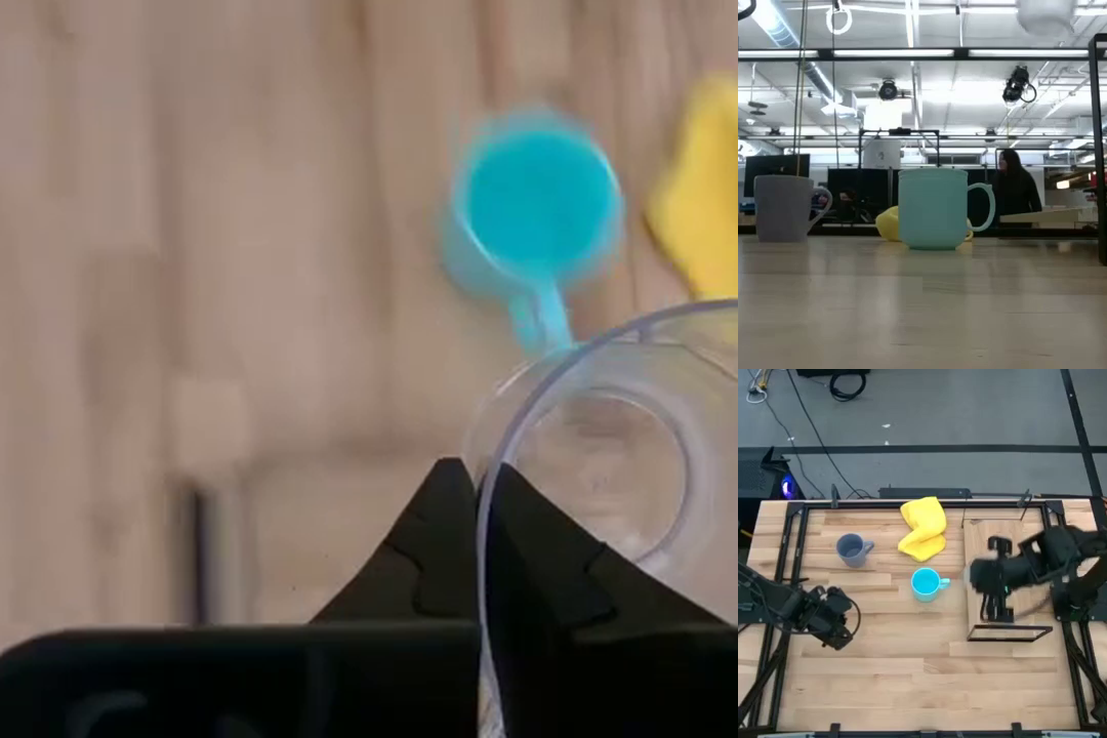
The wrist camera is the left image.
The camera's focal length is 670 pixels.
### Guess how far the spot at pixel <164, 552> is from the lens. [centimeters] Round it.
Roughly 40 centimeters.

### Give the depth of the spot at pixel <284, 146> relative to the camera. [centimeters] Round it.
Close to 43 centimeters.

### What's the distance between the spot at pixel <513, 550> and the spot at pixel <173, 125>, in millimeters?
417 millimeters or so.

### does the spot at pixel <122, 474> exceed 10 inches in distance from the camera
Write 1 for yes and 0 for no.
1

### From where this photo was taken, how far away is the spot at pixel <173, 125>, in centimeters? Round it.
I'd say 43 centimeters.

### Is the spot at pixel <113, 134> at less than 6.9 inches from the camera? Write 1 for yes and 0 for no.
0

